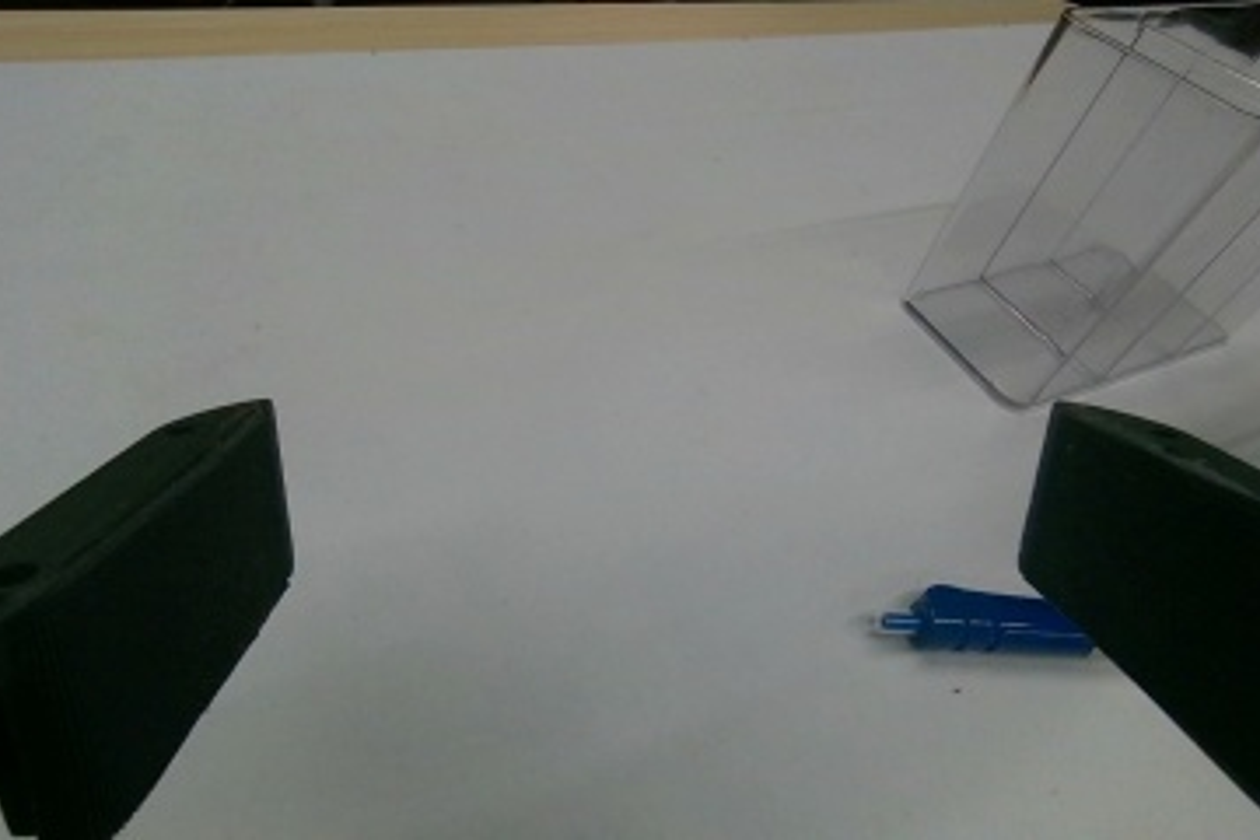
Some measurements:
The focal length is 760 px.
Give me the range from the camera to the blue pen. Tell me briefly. The z-distance from the camera to the blue pen is 183 mm.
